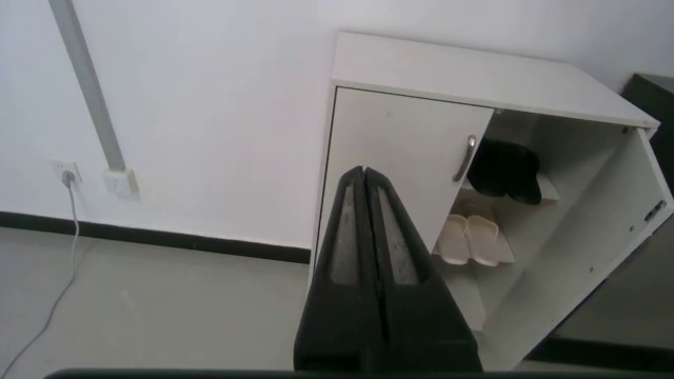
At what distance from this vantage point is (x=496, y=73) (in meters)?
0.593

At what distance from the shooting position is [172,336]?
927 mm

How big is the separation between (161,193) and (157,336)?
393mm

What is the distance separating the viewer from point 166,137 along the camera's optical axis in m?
0.875

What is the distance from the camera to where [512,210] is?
856mm

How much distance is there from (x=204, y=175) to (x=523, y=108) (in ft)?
2.547

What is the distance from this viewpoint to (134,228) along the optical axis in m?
1.090

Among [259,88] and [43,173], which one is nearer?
[259,88]

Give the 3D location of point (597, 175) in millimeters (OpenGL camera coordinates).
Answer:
(455, 31, -594)

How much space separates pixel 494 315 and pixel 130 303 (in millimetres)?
997

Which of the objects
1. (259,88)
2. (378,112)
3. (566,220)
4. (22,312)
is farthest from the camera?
(22,312)

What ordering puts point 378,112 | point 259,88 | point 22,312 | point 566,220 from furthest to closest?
point 22,312
point 259,88
point 566,220
point 378,112

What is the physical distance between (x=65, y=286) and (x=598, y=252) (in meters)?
1.330

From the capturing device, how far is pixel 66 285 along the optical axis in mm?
1008

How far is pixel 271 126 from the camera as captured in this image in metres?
0.841

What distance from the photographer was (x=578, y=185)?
0.637 metres

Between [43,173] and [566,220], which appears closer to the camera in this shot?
[566,220]

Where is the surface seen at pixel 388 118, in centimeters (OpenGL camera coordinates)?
(7.7, 11.0, -50.8)

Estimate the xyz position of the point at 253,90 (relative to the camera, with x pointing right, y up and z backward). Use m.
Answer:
(-0.187, 0.234, -0.785)

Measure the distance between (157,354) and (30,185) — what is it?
24.92 inches

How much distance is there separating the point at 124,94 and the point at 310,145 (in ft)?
1.475

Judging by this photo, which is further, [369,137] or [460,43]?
[460,43]

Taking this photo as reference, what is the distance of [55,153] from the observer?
0.930 m
